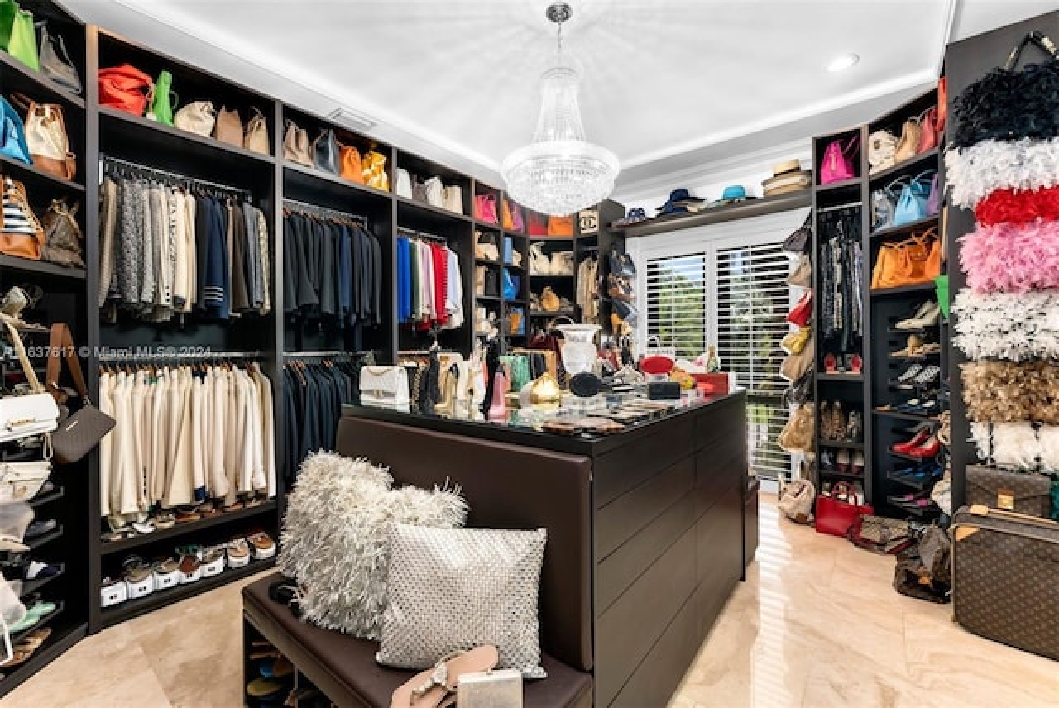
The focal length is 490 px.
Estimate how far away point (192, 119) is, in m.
2.580
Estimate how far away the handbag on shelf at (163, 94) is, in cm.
246.9
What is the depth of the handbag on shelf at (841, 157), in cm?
337.5
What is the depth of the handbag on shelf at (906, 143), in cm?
297.7
